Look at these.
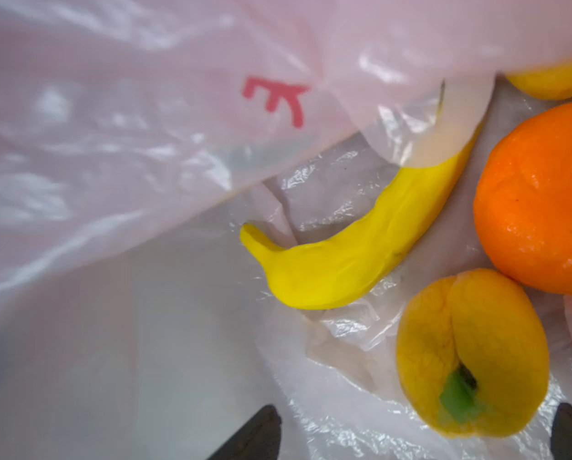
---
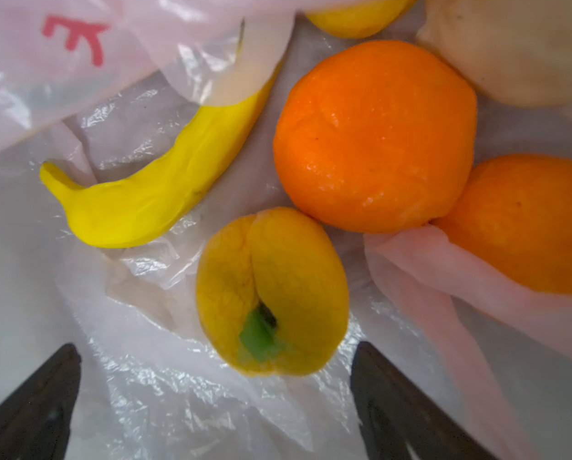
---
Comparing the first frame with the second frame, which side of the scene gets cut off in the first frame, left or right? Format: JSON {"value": "right"}
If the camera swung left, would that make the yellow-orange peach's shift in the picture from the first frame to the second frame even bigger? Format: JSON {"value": "no"}
